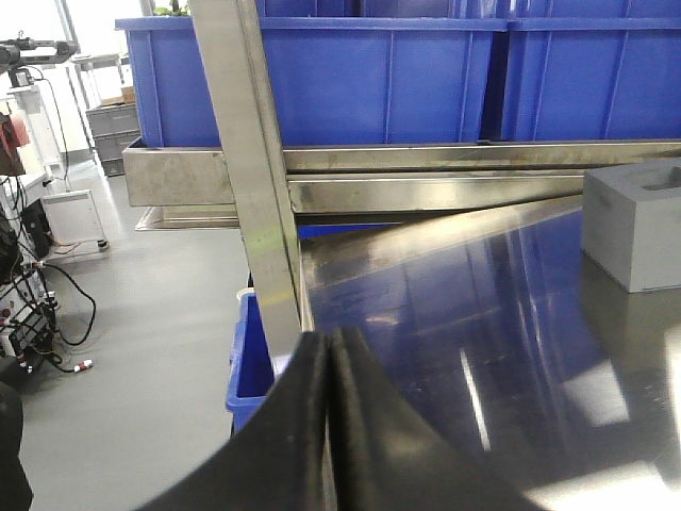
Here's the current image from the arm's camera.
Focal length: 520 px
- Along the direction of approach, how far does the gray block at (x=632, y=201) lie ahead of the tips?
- Approximately 0.286 m.
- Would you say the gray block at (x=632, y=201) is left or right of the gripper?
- Right, that's it.
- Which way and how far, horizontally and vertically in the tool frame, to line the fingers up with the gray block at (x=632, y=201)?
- Move 0.241 m to the right and 0.056 m down.
